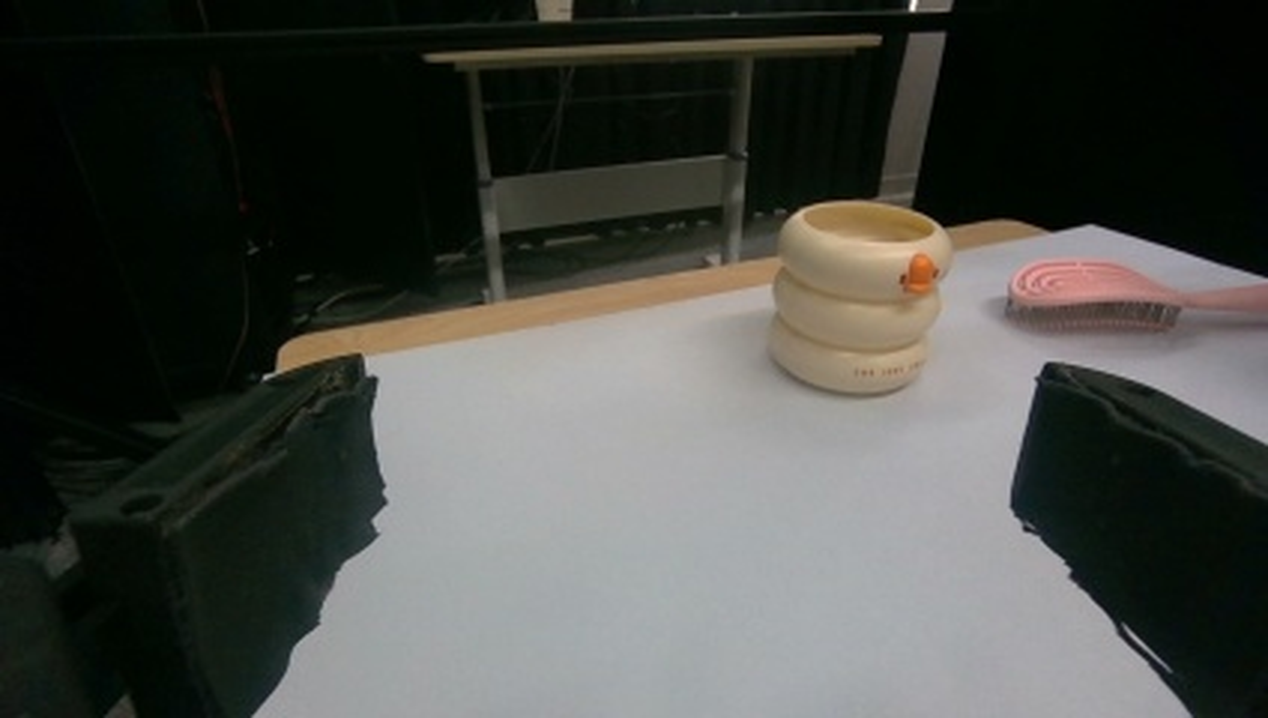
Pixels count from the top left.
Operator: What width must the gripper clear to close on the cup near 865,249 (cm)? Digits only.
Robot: 9.7
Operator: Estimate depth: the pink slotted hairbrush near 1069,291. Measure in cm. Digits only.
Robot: 47.2
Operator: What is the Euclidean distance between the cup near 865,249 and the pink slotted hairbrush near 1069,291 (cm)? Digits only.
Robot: 21.8
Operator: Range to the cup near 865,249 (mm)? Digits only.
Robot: 364
